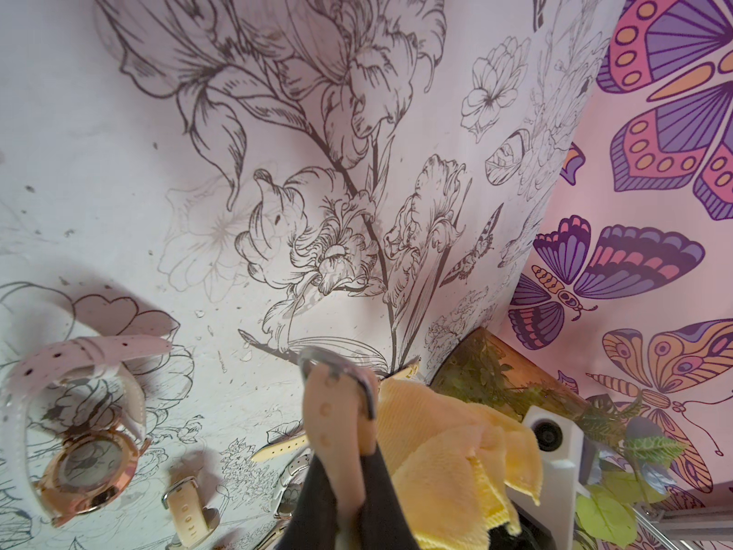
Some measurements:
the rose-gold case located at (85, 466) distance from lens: 12cm.
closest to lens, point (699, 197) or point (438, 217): Point (438, 217).
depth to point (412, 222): 22cm.
